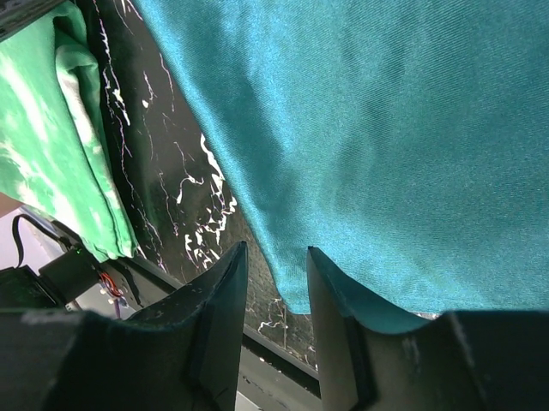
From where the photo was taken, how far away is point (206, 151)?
209mm

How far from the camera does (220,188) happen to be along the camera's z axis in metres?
0.220

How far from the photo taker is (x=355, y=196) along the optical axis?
153mm

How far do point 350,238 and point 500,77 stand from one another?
9.1 centimetres

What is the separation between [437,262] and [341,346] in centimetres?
9.5

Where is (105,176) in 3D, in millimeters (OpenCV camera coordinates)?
(-143, -27, 276)

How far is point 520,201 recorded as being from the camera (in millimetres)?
114

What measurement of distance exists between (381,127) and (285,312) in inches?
6.80

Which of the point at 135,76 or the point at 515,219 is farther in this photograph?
the point at 135,76

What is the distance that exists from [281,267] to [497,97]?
0.134 m

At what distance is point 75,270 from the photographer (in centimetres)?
46.5

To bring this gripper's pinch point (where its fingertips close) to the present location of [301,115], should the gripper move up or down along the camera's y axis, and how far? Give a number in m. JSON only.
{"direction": "up", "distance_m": 0.061}

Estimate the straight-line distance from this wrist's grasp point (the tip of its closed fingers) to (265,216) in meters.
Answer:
0.039

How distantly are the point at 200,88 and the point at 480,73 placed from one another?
0.119 meters

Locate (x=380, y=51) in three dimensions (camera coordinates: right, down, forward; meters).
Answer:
(0.035, -0.055, 0.115)

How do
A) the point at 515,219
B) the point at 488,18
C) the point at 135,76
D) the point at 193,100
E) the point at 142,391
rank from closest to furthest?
the point at 142,391 < the point at 488,18 < the point at 515,219 < the point at 193,100 < the point at 135,76

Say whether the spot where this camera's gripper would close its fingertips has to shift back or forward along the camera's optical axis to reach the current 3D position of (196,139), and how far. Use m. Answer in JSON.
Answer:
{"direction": "forward", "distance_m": 0.060}

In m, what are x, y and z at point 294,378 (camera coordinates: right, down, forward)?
(0.016, 0.158, 0.311)

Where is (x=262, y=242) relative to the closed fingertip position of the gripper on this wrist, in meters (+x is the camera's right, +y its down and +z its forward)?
(-0.007, 0.000, 0.045)

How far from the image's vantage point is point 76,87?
0.716ft

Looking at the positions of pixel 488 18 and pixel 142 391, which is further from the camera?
pixel 488 18

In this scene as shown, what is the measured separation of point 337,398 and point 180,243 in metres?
0.249

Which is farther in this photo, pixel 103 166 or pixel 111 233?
pixel 111 233

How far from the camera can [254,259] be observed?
0.795 feet

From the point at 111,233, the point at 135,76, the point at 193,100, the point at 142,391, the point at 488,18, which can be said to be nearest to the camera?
the point at 142,391

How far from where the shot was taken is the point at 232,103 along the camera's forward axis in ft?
0.530

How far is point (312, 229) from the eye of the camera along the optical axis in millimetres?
175
